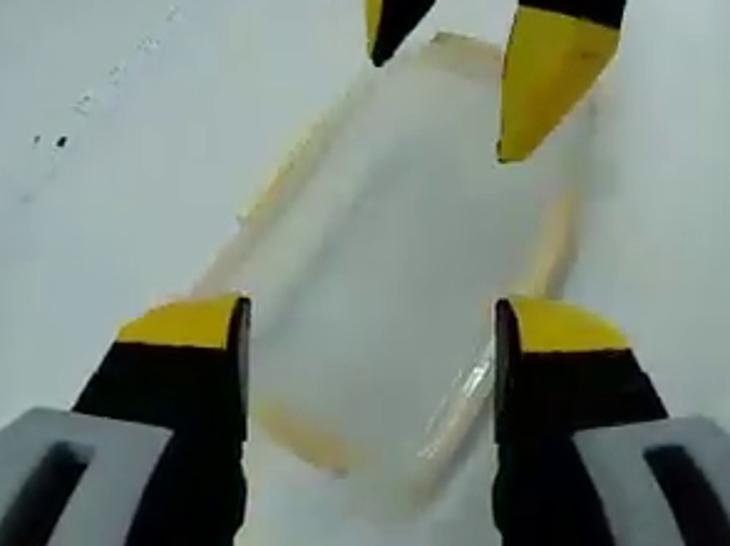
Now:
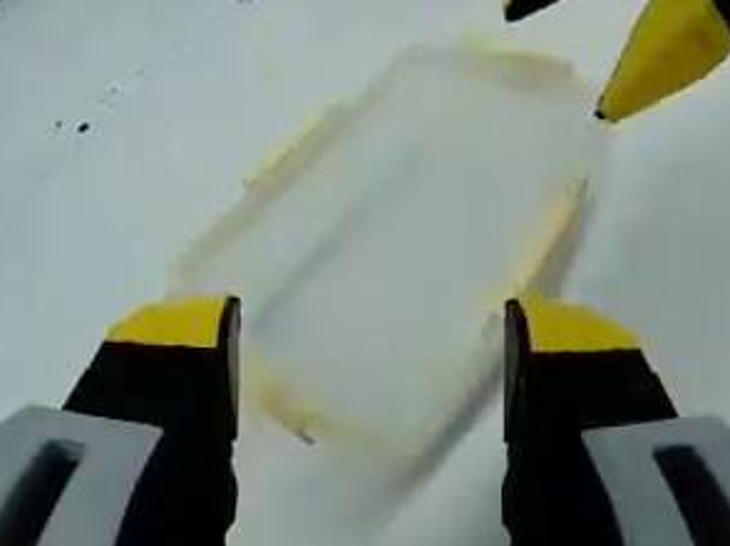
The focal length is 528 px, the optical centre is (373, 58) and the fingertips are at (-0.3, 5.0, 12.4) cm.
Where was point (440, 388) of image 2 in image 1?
[450, 412]
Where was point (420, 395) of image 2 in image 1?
[431, 420]
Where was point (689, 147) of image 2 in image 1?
[674, 131]
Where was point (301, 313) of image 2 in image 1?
[308, 343]
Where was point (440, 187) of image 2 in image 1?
[433, 195]
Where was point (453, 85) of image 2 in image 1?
[432, 85]
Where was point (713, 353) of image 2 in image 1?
[710, 351]
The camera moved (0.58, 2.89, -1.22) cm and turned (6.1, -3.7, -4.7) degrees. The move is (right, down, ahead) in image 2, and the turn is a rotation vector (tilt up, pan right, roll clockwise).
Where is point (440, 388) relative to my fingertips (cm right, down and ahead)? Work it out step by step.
Match in image 1: (450, 412)
Lens distortion: too large to triangulate
Depth by eye ≈ 18.0 cm
Right of the camera ≈ 2.7 cm
Down from the camera ≈ 13.2 cm
From the fingertips = (right, down, depth) - fingertips = (2.7, 13.2, 18.0) - (-0.3, 5.0, 12.4) = (3.0, 8.2, 5.6) cm
Between the fingers? no
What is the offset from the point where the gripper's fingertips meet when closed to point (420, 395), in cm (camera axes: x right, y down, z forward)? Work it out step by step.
Match in image 1: (431, 420)
Lens distortion: too large to triangulate
Depth by eye ≈ 17.9 cm
Right of the camera ≈ 1.9 cm
Down from the camera ≈ 13.5 cm
From the fingertips = (right, down, depth) - fingertips = (1.9, 13.5, 17.9) - (-0.3, 5.0, 12.4) = (2.2, 8.5, 5.5) cm
Between the fingers? no
